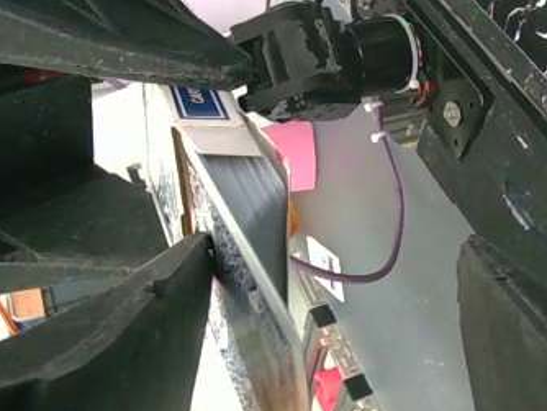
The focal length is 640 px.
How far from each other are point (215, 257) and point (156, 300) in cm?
3.9

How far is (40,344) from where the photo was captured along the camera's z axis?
0.088 meters

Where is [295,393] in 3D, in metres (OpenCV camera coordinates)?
(0.004, 0.031, 0.109)

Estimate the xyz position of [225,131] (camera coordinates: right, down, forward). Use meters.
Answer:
(-0.011, -0.017, 0.152)

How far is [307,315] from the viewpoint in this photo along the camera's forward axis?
932mm

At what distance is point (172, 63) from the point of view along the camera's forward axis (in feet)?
0.548

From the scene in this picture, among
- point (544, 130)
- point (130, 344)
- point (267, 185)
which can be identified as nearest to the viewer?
point (130, 344)

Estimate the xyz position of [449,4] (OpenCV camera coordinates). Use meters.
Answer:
(0.132, -0.151, 0.462)

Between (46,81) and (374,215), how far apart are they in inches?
19.50

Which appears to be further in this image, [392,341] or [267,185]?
[392,341]

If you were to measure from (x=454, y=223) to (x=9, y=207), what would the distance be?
0.389m

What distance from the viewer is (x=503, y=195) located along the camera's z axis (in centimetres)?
45.6

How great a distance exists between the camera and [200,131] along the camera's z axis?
15.0cm

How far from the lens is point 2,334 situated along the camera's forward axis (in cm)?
247.2

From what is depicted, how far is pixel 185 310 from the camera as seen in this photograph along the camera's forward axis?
0.398 ft

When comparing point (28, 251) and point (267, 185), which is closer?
point (267, 185)

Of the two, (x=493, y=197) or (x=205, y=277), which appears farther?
(x=493, y=197)

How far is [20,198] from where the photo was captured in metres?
0.230

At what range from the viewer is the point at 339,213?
0.768 m

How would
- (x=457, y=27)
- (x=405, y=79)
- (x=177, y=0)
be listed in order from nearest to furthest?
(x=177, y=0)
(x=457, y=27)
(x=405, y=79)

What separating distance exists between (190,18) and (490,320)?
120 millimetres

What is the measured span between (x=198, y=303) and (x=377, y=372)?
700 millimetres

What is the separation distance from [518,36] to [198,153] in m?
0.325
